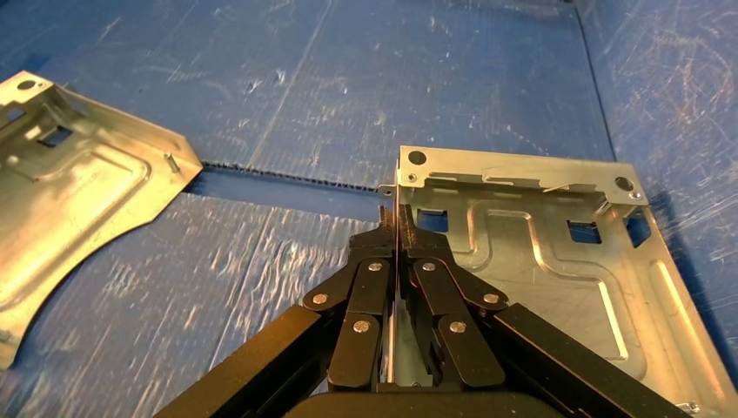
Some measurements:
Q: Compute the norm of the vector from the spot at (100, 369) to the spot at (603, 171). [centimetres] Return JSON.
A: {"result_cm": 24.8}
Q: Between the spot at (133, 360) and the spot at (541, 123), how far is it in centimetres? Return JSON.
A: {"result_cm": 27.2}
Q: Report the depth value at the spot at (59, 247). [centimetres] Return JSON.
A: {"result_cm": 19.1}
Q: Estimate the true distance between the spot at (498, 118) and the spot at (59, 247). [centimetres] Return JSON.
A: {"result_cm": 26.9}
